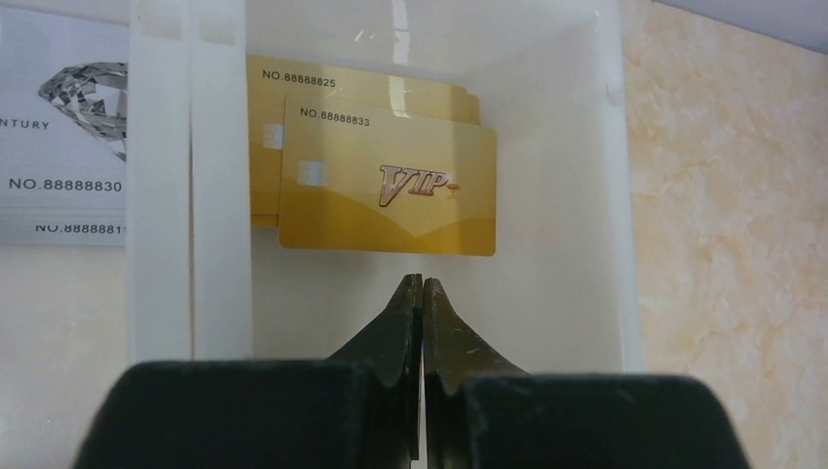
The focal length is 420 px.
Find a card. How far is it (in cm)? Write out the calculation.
Pixel: (389, 175)
Opposite edges: (282, 171), (495, 181)
Apparent size = sqrt((495 - 282)^2 + (181 - 171)^2) = 213 px
Physical size: about 7.7 cm
Distance = focal length * physical size / apparent size = 420 * 7.7 / 213 = 15.2 cm
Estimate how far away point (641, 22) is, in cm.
25.4
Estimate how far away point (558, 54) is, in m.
0.141
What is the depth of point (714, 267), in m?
0.266
